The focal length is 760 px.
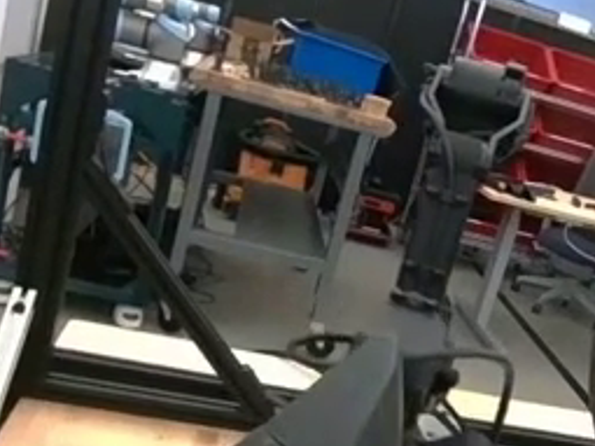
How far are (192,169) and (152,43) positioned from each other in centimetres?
45.7

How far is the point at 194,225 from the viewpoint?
2974mm

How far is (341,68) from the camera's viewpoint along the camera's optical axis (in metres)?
2.996

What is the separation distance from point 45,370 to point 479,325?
115.27 inches

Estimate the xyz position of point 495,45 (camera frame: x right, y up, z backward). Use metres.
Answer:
(1.184, 1.058, -4.380)

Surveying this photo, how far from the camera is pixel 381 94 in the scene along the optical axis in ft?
10.183

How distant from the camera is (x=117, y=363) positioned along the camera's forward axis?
810mm

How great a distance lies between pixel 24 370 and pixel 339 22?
13.418ft

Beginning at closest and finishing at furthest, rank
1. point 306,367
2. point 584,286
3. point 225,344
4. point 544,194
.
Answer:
1. point 225,344
2. point 306,367
3. point 544,194
4. point 584,286

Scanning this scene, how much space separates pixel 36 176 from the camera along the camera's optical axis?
0.697m

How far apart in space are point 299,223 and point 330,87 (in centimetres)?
69.3

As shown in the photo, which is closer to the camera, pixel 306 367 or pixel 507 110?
pixel 507 110

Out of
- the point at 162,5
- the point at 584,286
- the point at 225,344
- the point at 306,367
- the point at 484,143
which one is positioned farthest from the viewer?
the point at 584,286

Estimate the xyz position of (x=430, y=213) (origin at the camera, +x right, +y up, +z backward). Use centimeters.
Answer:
(11.6, 0.8, -64.5)

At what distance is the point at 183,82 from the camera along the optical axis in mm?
2733

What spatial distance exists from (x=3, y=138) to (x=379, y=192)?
7.576ft

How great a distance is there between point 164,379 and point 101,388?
6.7 cm

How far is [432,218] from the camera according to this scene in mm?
644

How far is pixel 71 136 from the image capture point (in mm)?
675

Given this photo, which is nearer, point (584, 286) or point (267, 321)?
point (267, 321)

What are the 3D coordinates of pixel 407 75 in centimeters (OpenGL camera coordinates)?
(67.8, 89.6, -456.6)

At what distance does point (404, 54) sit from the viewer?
4.557 m

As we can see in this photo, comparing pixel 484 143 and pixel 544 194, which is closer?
pixel 484 143
